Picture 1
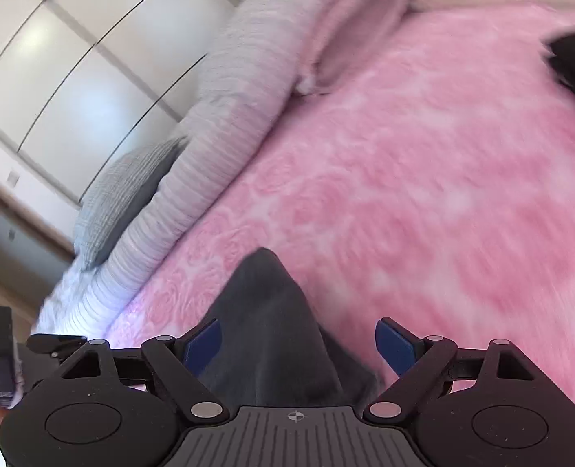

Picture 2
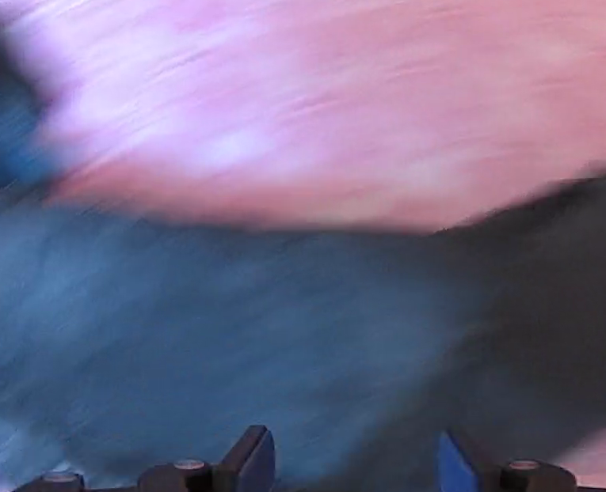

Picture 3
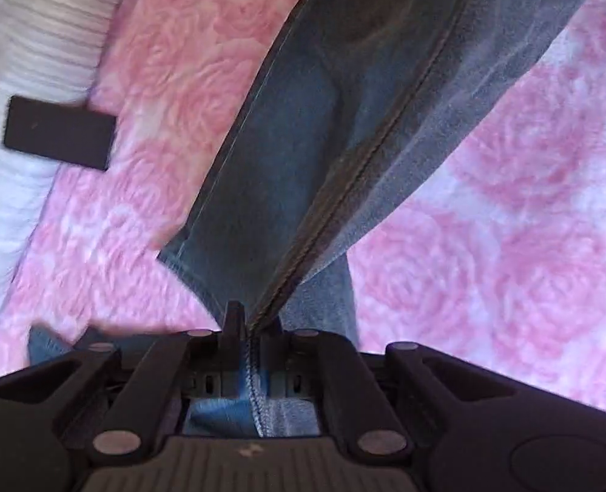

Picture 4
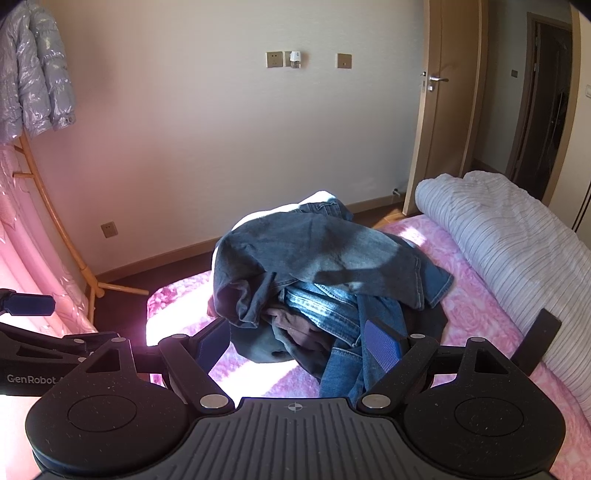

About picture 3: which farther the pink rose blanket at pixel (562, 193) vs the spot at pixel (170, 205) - the spot at pixel (170, 205)
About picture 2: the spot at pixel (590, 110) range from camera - 49.6 cm
